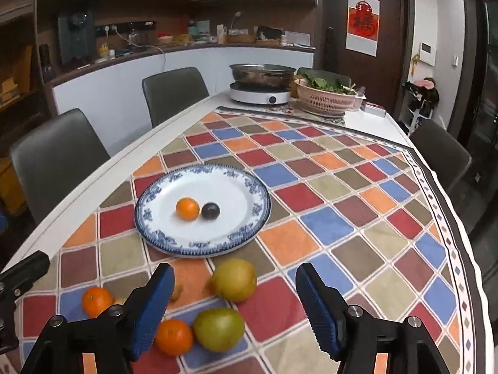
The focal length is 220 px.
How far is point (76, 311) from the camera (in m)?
0.213
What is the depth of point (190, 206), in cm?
32.8
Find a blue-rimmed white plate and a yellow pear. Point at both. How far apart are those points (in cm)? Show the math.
Blue-rimmed white plate: pixel (253, 188), depth ≈ 38.1 cm
Yellow pear: pixel (234, 280), depth ≈ 21.9 cm
Gap across the image ≈ 11.0 cm
Depth gap = 38.1 - 21.9 = 16.2 cm
Distance = √(gap across the image² + depth gap²) = √(11.0² + 16.2²) = 19.6 cm
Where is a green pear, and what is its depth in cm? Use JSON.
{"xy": [219, 328], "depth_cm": 17.9}
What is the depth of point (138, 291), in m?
0.087
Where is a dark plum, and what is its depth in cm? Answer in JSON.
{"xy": [210, 210], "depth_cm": 32.7}
